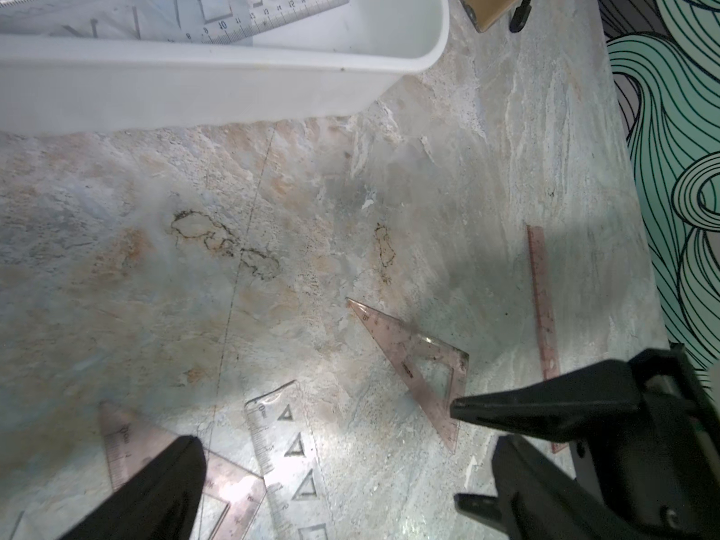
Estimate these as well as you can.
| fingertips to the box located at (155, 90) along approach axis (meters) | 0.07 |
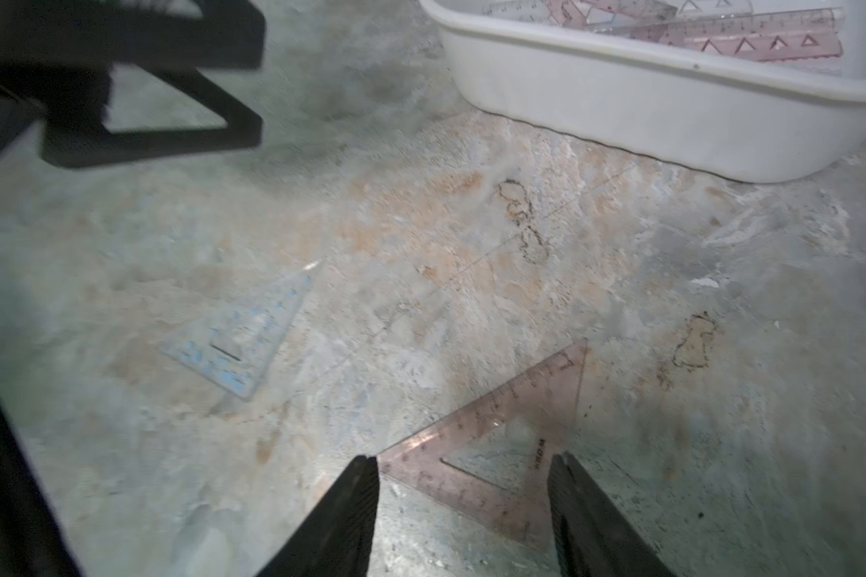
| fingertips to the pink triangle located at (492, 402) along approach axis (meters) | 0.05 |
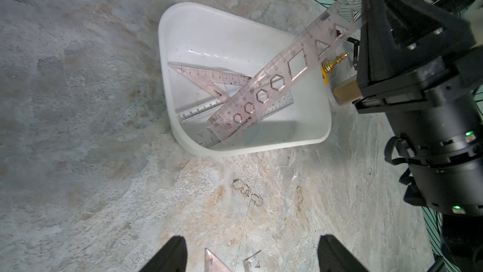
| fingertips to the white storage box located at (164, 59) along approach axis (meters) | 0.12 |
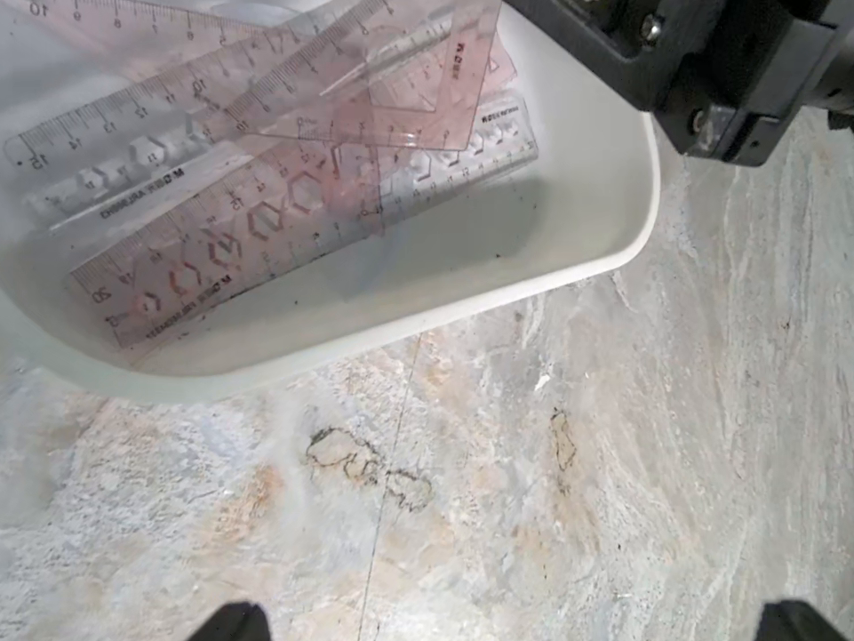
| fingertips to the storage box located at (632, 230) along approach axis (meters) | 0.18 |
